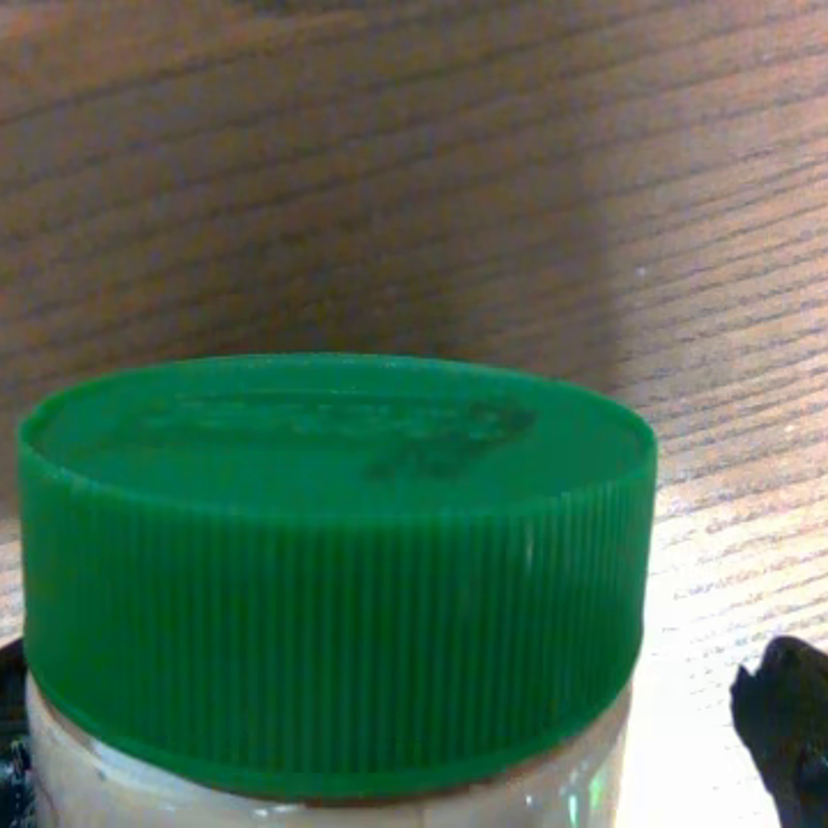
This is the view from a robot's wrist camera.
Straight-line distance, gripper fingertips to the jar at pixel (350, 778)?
about 1.4 inches

